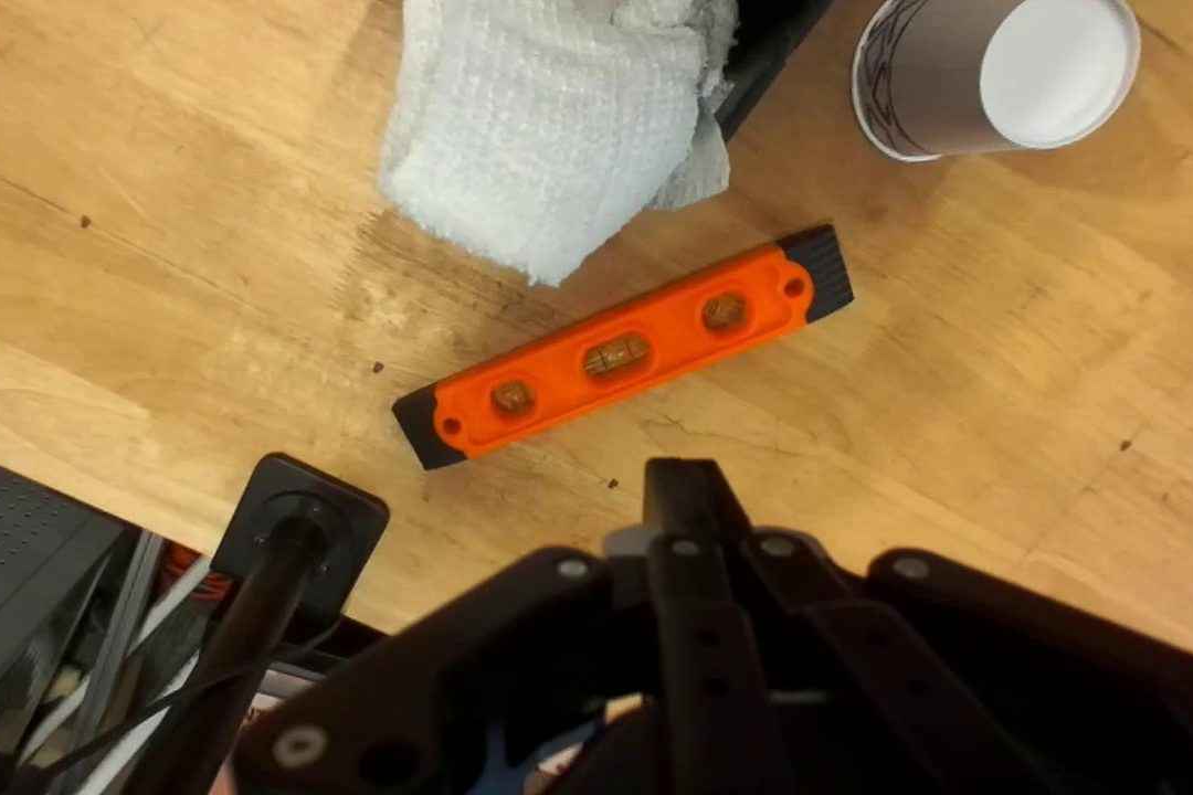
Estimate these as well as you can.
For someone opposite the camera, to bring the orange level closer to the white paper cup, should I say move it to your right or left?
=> left
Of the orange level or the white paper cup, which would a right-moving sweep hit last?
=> the white paper cup
